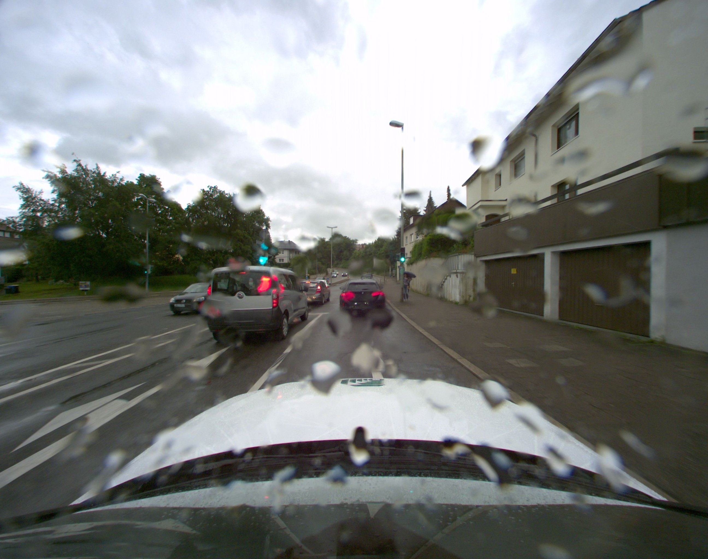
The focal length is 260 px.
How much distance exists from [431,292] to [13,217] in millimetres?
46477

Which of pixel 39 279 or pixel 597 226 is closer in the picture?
pixel 597 226

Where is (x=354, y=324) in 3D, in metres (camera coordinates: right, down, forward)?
(-0.17, 1.67, 9.68)

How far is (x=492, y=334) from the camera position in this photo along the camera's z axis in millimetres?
6584

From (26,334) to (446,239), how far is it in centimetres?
2016

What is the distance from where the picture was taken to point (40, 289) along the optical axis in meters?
37.6

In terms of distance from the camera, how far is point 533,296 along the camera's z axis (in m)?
9.53

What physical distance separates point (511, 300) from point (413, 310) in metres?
3.94

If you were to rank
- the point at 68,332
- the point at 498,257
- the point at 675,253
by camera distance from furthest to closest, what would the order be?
the point at 498,257 → the point at 68,332 → the point at 675,253

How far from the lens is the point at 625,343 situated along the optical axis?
5470 millimetres

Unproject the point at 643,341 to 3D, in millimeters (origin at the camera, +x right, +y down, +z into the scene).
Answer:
(5964, 1324, 5550)

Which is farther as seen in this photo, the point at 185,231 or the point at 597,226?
the point at 185,231

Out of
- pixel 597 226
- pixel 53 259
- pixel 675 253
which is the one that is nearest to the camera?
pixel 675 253

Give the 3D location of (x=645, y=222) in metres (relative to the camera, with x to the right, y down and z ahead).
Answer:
(6.20, -1.18, 5.74)

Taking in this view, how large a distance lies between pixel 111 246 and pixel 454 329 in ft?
138

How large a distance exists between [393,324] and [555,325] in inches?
183

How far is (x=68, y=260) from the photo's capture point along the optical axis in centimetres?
3121

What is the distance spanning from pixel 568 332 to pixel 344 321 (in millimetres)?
6584

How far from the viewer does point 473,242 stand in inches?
599

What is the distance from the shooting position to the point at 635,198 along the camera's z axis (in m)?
5.91

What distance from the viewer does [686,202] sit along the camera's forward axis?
5.00 meters

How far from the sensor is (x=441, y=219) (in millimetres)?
22153

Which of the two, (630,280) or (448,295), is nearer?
(630,280)
